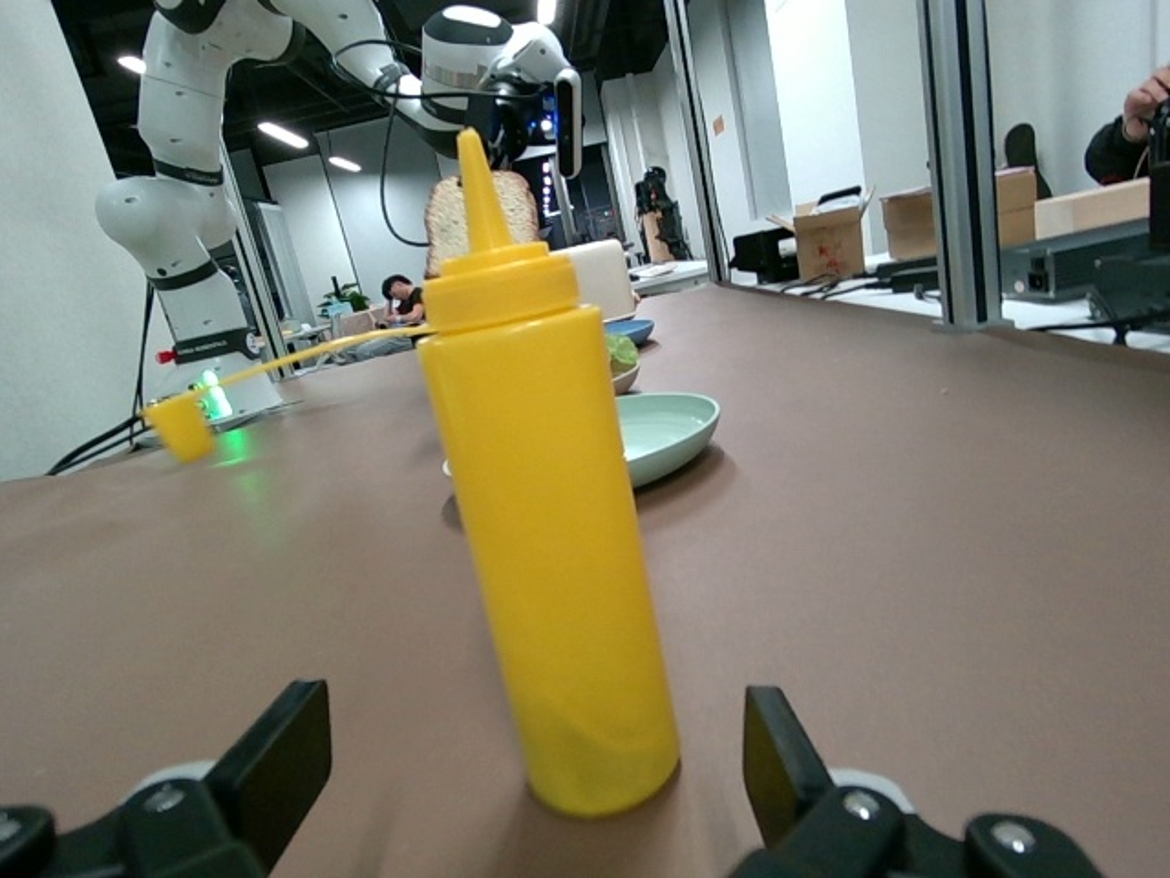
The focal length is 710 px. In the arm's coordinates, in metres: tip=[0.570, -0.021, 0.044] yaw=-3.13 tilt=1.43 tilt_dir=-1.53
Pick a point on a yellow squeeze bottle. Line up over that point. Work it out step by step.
Yellow squeeze bottle: at (514, 357)
Where the gripper would land: (589, 864)
Gap right in the picture ≈ 0.011 m, after correcting for the viewing angle (in raw pixels, the point is left of the landing spot)
Gap up in the picture ≈ 0.015 m
Picture right, in the arm's axes = (cos(yaw), sin(yaw)) = (cos(-3.13), sin(-3.13)) = (-1.000, -0.012)
Picture up, in the arm's axes = (-sin(yaw), cos(yaw)) = (0.012, -1.000)
Move = gap right * picture right + gap up * picture up = 0.011 * (-1.000, -0.012) + 0.015 * (0.012, -1.000) = (-0.011, -0.015) m
New position = tip + move = (0.570, -0.021) + (-0.011, -0.015) = (0.559, -0.036) m
Distance to move = sqrt((-0.011)^2 + (-0.015)^2) = 0.019 m
Lined up already (within 0.02 m)? 0.019 < 0.02, so yes
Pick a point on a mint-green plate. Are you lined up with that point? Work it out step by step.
Mint-green plate: at (651, 430)
Where the gripper would land: (589, 864)
Gap right in the picture ≈ 0.054 m
Gap up in the picture ≈ 0.390 m
Picture right, in the arm's axes = (cos(yaw), sin(yaw)) = (cos(-3.13), sin(-3.13)) = (-1.000, -0.012)
Picture up, in the arm's axes = (-sin(yaw), cos(yaw)) = (0.012, -1.000)
Move = gap right * picture right + gap up * picture up = 0.054 * (-1.000, -0.012) + 0.390 * (0.012, -1.000) = (-0.049, -0.391) m
New position = tip + move = (0.570, -0.021) + (-0.049, -0.391) = (0.521, -0.412) m
Distance to move = sqrt((-0.049)^2 + (-0.391)^2) = 0.394 m
Lined up (within 0.02 m)? 0.394 >= 0.02, so no
